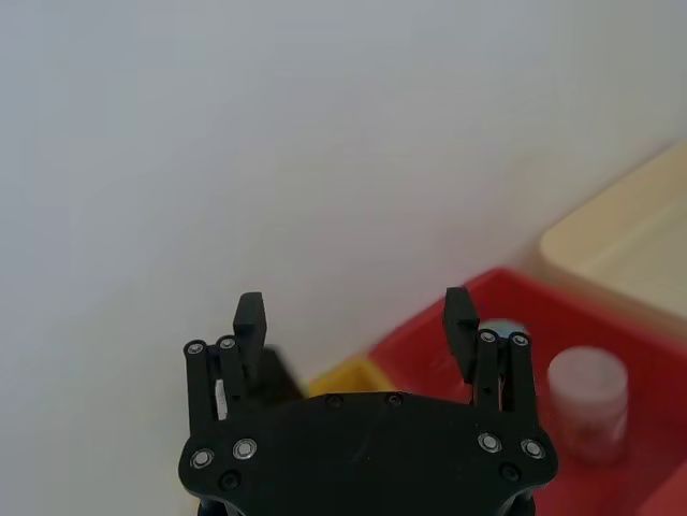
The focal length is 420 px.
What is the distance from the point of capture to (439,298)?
1.480 feet

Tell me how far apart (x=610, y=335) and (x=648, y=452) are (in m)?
0.087

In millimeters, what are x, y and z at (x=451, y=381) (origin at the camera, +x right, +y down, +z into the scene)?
(108, 131, 428)

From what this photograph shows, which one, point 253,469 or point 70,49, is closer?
point 253,469

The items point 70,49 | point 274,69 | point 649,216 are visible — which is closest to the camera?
point 70,49

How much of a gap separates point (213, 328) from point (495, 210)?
0.307 metres

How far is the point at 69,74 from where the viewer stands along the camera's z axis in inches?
10.18

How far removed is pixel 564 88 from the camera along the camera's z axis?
44.9cm

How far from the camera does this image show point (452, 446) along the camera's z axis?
4.10 inches

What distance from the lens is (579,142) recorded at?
1.568 feet

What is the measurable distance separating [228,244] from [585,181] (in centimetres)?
41.8

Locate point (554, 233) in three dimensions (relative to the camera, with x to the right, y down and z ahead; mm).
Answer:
(229, -19, 461)

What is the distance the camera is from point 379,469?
0.099m

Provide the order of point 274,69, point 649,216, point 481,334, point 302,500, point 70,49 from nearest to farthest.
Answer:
point 302,500
point 481,334
point 70,49
point 274,69
point 649,216

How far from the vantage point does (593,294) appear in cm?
37.8

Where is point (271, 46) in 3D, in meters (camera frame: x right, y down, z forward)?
(-0.054, -0.150, 0.308)

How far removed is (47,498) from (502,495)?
0.360m

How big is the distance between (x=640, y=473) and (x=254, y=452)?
330 mm

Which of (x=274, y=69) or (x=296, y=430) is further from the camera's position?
(x=274, y=69)

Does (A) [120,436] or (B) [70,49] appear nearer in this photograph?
(B) [70,49]

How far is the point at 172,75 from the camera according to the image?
0.935 ft

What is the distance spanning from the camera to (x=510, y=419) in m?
0.112

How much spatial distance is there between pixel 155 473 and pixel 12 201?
0.242m
